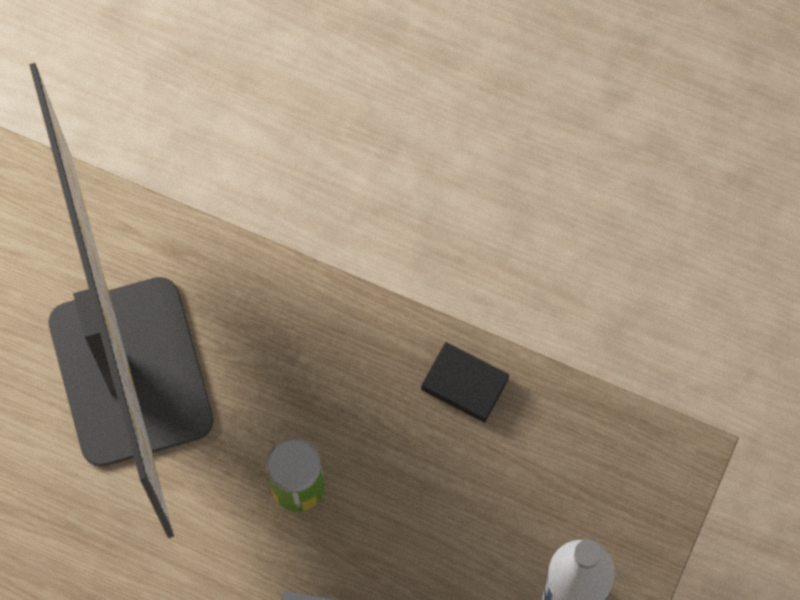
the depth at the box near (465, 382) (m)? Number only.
3.20
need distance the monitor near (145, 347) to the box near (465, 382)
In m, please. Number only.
0.41
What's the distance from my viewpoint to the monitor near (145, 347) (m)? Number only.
3.24
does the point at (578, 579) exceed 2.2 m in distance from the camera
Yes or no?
Yes.
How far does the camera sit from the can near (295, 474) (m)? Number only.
3.07
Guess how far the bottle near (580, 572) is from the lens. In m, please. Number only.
2.90
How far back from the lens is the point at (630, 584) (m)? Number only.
3.15
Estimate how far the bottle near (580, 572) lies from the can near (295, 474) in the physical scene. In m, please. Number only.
0.39
